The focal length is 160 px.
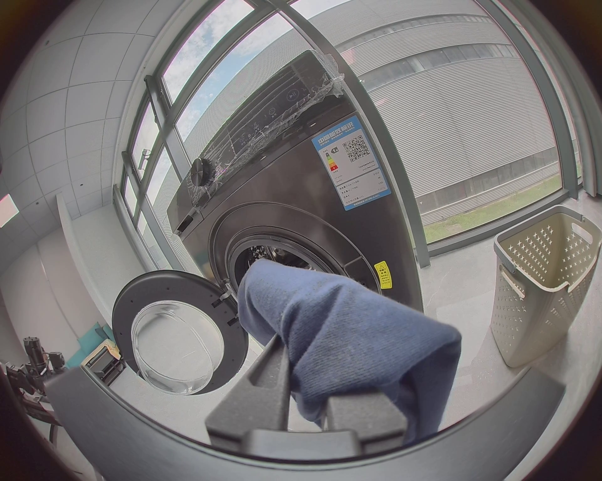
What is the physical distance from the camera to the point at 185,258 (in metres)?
2.030

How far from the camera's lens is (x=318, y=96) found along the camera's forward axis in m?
0.159

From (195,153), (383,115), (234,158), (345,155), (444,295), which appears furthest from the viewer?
(195,153)

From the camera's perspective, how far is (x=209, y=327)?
40.5 cm

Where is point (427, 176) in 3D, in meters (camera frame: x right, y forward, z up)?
(0.704, 0.732, 0.354)

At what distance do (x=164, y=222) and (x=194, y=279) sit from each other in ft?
7.561

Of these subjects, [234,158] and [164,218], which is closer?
[234,158]

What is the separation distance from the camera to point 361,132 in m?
0.171

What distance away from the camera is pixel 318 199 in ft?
0.762

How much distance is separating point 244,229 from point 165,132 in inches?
71.72

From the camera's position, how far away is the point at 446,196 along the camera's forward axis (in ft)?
2.395

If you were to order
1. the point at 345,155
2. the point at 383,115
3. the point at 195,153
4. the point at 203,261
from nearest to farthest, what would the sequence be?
1. the point at 345,155
2. the point at 203,261
3. the point at 383,115
4. the point at 195,153

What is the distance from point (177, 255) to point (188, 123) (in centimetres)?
183.1

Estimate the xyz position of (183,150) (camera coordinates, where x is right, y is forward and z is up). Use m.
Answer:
(-1.161, 1.257, 0.878)

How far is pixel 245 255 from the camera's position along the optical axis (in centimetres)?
42.5

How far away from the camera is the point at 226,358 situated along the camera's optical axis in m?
0.426

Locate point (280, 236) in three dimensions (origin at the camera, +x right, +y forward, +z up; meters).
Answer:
(-0.039, 0.300, 0.006)

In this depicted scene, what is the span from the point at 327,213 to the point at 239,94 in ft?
4.195

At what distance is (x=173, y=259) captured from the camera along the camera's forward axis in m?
2.073

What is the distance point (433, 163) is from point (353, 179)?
0.888 m

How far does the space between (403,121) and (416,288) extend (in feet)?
2.981

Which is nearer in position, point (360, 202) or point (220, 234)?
point (360, 202)

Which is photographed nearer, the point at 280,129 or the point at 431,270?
the point at 280,129
